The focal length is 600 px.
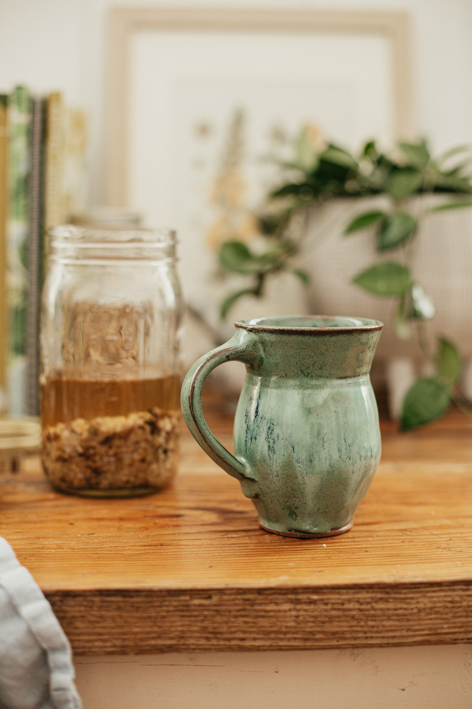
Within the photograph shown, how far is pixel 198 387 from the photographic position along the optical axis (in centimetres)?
41

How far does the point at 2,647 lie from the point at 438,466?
0.43 m

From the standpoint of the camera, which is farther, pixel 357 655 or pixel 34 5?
pixel 34 5

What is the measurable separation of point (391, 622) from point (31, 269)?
0.55 meters

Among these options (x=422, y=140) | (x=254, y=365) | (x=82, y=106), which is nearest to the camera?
(x=254, y=365)

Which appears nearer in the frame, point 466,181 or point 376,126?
point 466,181

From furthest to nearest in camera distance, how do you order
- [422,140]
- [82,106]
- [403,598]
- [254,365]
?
[82,106]
[422,140]
[254,365]
[403,598]

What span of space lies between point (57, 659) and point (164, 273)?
33cm

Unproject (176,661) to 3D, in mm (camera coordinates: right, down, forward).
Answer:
(-35, 183, 358)

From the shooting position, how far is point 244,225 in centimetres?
89

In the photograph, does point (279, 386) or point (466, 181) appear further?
point (466, 181)

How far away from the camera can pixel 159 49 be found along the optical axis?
34.5 inches

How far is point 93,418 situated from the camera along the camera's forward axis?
0.50 m

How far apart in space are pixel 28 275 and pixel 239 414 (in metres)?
0.39

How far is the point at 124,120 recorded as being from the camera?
2.87 ft

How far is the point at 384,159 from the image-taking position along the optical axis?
0.70m

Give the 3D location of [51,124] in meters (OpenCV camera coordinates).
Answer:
(-0.21, -0.27, 0.70)

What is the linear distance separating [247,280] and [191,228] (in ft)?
0.37

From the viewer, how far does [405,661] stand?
0.36 m

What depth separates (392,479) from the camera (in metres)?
0.56

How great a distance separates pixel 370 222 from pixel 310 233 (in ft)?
0.40

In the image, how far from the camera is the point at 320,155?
28.0 inches

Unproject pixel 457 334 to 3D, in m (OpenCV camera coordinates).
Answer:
(0.27, -0.02, 0.73)
